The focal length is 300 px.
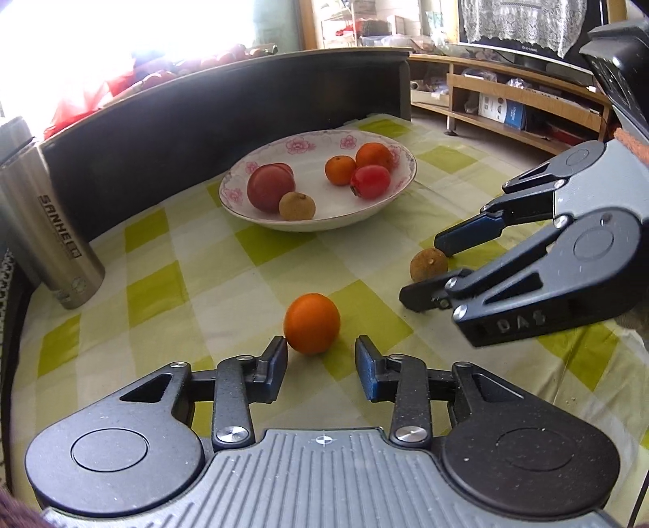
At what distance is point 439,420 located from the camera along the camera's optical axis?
0.426 feet

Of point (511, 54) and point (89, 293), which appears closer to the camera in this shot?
point (89, 293)

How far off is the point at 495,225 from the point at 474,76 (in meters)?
1.246

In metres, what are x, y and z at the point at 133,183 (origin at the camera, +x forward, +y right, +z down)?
(0.298, -0.225, -0.107)

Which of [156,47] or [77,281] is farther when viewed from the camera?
[156,47]

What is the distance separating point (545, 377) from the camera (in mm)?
133

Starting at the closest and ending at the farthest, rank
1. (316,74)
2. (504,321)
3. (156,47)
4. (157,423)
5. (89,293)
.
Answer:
(157,423), (504,321), (89,293), (316,74), (156,47)

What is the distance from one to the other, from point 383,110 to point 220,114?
0.874ft

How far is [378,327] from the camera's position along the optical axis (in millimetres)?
179

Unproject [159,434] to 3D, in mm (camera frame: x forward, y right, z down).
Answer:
(56, -38, 37)

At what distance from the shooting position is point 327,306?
0.159 meters

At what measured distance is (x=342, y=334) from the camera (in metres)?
0.180

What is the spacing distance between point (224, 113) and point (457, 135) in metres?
1.296

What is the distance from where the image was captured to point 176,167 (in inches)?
12.58

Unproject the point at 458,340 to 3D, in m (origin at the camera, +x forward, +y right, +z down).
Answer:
(0.165, 0.080, 0.039)

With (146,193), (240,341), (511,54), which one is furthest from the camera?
(511,54)

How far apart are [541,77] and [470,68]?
1.125 ft

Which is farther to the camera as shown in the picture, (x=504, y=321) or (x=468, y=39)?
(x=468, y=39)

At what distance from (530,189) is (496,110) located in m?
1.275

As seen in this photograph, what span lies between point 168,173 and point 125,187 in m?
0.056

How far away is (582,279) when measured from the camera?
7.2 cm

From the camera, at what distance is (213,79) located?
276 millimetres

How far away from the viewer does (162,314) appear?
204mm
